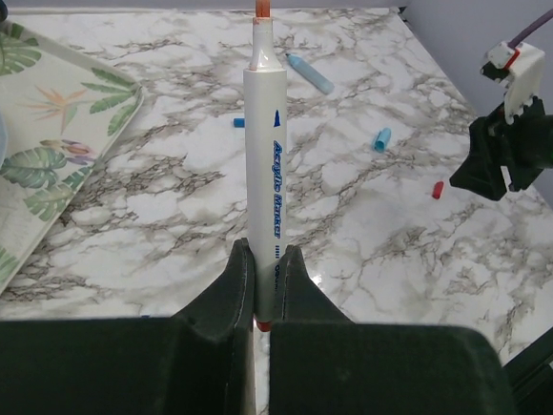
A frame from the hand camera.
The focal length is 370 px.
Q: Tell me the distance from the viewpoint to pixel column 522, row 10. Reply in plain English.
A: The z-distance from the camera to pixel column 522, row 10 is 676 millimeters.
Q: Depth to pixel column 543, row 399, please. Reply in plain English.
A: Pixel column 543, row 399 sits 466 millimeters from the camera.
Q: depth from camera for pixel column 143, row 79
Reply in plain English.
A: Pixel column 143, row 79 lies at roughly 539 millimeters from the camera.
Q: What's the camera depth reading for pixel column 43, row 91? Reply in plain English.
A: As far as I can tell, pixel column 43, row 91 is 478 millimeters from the camera.
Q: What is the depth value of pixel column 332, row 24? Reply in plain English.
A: The camera sees pixel column 332, row 24 at a depth of 744 millimeters.
